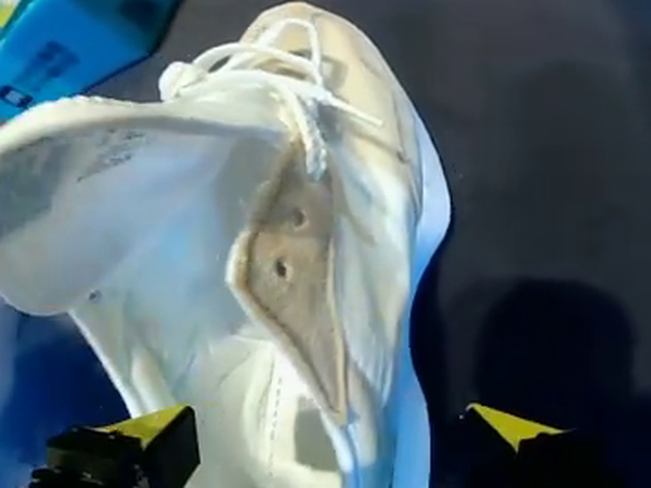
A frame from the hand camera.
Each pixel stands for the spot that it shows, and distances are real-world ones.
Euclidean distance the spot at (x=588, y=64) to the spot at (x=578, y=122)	4.3 cm
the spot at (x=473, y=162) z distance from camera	17.8 cm
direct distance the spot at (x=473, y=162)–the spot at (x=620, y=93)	10.0 cm
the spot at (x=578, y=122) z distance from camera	15.8 cm
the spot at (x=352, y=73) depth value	14.3 cm
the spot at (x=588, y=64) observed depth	16.1 cm
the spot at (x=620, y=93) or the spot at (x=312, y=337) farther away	The spot at (x=620, y=93)
